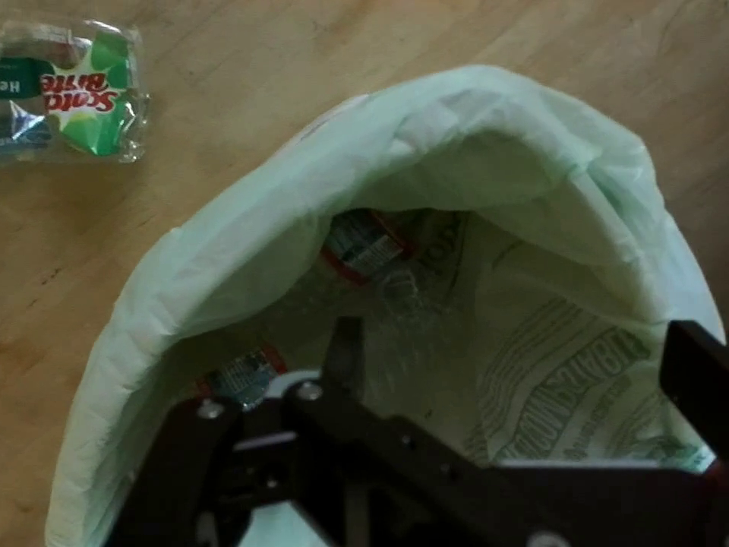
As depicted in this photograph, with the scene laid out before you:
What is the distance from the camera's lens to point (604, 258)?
19.3 centimetres

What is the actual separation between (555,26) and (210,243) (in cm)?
28.5

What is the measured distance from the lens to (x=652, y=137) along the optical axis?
1.289ft

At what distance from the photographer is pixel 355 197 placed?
0.187 m

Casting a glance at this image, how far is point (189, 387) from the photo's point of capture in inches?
10.36

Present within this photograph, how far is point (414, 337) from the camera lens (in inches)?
12.77

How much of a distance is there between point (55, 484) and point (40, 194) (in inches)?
9.19

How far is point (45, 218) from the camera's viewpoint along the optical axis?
0.386 meters

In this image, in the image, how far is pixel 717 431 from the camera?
126 mm

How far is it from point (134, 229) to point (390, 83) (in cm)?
19.9

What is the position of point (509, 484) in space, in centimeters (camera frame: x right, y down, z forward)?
(2.1, 3.1, 8.0)

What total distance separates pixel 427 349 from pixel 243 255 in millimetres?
163

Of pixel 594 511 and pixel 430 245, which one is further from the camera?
pixel 430 245

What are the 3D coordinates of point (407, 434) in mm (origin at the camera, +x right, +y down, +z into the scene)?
(7, 27, 93)

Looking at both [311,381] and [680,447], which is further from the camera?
[680,447]

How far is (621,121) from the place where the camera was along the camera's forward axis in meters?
0.386

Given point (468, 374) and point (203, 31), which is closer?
point (468, 374)
